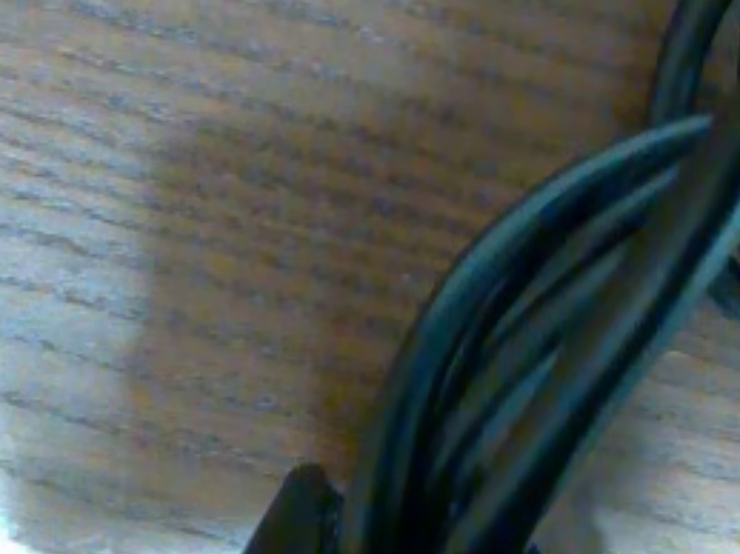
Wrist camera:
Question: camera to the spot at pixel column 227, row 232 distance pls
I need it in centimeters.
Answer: 9.8 cm

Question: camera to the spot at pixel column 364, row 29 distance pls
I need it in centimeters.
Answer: 9.4 cm

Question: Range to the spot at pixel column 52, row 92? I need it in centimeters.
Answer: 9.5 cm

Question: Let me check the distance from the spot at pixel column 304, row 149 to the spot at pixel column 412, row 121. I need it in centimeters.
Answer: 1.2 cm

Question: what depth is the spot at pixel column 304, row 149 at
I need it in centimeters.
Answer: 9.6 cm

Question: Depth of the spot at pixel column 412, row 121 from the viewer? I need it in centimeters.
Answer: 9.6 cm

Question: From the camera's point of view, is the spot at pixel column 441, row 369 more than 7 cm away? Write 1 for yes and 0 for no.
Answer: 1

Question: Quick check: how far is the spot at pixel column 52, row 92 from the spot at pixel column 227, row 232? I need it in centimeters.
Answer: 2.3 cm

